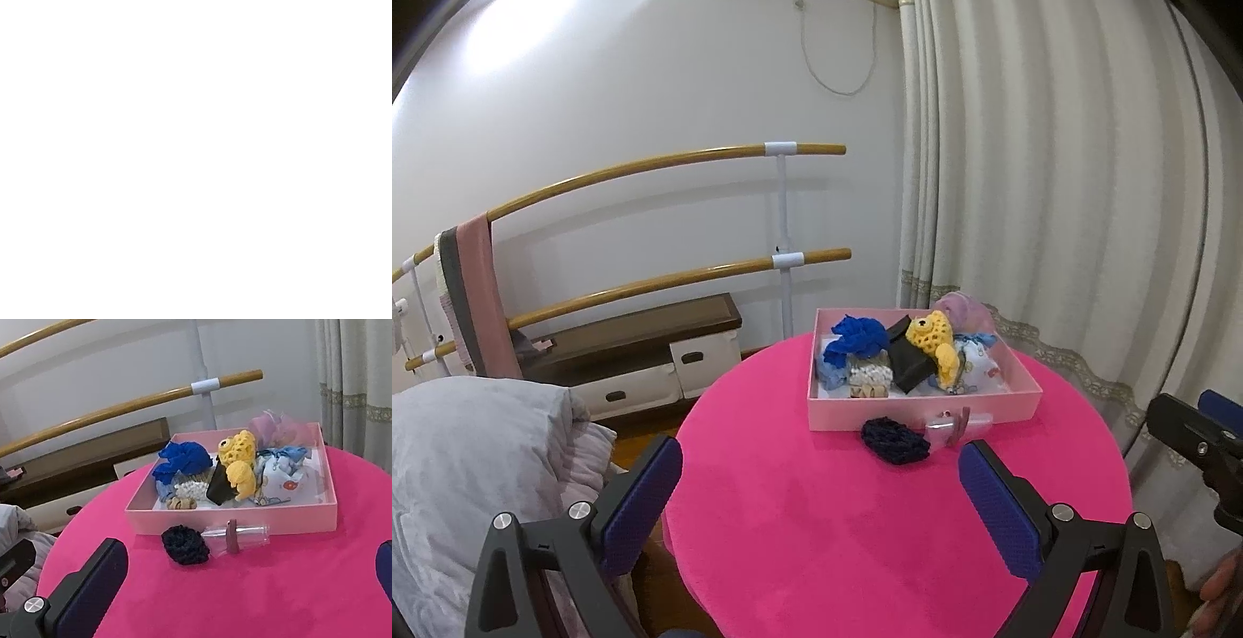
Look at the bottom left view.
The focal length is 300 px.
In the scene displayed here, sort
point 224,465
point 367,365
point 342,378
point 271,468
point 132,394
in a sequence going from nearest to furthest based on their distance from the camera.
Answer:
point 271,468 < point 224,465 < point 367,365 < point 342,378 < point 132,394

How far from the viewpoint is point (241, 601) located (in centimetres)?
29.3

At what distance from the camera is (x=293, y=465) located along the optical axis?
0.391 metres

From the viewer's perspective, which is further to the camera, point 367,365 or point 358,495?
point 367,365

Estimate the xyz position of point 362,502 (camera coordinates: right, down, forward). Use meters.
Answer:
(0.229, 0.036, 0.362)

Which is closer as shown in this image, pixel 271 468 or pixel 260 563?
pixel 260 563

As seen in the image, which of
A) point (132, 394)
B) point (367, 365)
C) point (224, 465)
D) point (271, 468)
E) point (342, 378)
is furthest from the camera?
point (132, 394)

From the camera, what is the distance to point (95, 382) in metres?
1.536

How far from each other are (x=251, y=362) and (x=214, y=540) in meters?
1.523

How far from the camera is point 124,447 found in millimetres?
1466

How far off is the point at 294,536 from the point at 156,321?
144.3 centimetres

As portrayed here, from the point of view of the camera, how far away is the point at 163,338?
1.474 metres

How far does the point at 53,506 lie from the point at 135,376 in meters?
0.842

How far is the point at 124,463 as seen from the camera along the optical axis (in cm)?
144.6

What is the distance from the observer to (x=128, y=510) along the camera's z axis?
0.410 meters

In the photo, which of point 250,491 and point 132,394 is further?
point 132,394

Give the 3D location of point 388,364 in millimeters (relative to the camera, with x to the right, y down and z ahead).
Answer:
(825, -497, 1019)

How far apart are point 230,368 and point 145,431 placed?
612mm

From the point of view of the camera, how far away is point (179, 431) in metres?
1.763

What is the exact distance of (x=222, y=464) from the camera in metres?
0.406

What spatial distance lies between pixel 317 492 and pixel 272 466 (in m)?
0.090

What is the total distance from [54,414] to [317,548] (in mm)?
1658

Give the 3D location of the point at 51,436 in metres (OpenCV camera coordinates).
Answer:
(-0.717, -0.185, 1.313)
